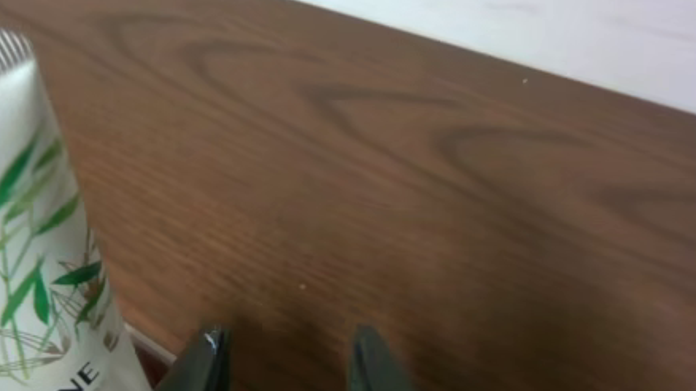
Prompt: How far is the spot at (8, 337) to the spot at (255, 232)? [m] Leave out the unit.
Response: 0.211

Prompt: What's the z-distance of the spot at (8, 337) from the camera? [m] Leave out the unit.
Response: 0.083

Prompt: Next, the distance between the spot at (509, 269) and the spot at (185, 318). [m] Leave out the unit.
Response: 0.176

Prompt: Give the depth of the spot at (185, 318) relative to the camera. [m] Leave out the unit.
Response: 0.259

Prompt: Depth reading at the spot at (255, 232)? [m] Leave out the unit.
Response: 0.294

